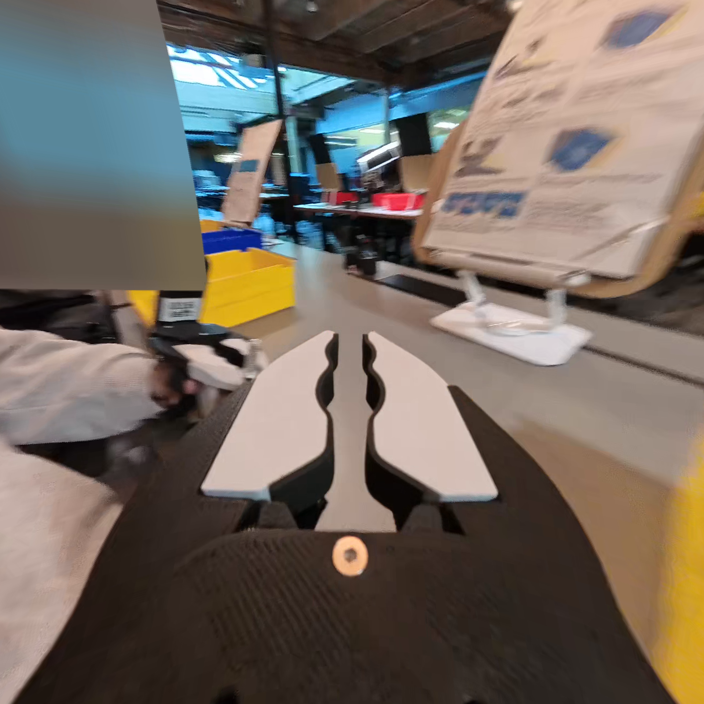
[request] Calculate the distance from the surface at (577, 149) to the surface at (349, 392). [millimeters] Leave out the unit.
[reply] 426
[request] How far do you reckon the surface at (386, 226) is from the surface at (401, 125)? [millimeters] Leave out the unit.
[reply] 660
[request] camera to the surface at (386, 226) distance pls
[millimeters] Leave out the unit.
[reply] 2382
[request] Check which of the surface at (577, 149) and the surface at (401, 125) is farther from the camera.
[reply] surface at (401, 125)
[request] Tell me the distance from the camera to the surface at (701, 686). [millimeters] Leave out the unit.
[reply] 160
